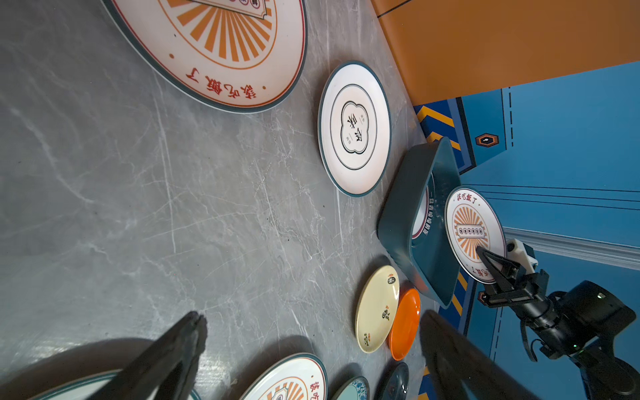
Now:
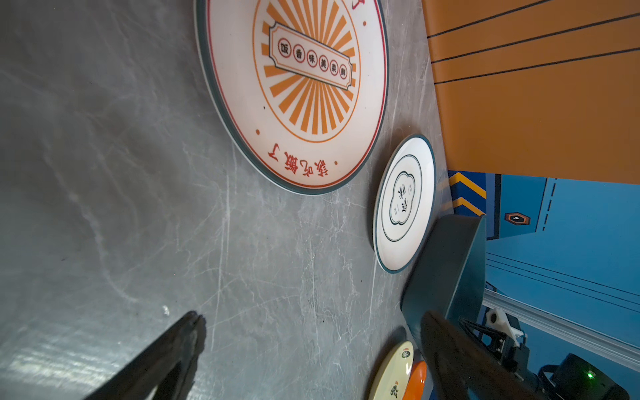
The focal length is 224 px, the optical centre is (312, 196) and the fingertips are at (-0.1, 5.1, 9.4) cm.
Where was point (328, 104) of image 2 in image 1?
[244, 33]
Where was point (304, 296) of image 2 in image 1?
[262, 214]
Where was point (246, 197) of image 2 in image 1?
[178, 120]
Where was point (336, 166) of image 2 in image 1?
[265, 90]
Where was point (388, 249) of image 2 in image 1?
[346, 175]
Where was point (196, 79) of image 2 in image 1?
[102, 12]
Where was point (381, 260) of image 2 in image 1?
[339, 184]
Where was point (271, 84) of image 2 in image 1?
[178, 14]
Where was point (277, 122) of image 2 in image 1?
[192, 49]
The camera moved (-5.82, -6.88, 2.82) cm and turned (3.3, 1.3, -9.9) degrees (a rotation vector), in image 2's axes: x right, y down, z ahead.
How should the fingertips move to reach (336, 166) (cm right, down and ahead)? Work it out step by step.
In image 1: (265, 90)
Lens distortion: small, but non-square pixels can throw off triangulation
Estimated depth ≈ 20.5 cm
Right of the camera ≈ 2.3 cm
Down from the camera ≈ -2.6 cm
Offset = (right, down, depth) - fingertips = (2.3, -2.6, 20.5) - (-0.1, 5.1, 9.4) = (2.4, -7.7, 11.1) cm
Is that point where the fingertips would close? no
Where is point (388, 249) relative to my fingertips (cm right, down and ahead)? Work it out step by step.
In image 1: (346, 175)
Lens distortion: small, but non-square pixels can throw off triangulation
Estimated depth ≈ 31.5 cm
Right of the camera ≈ 10.8 cm
Down from the camera ≈ 7.0 cm
Offset = (right, down, depth) - fingertips = (10.8, 7.0, 31.5) - (-0.1, 5.1, 9.4) = (10.9, 1.9, 22.1) cm
Is that point where the fingertips would close? no
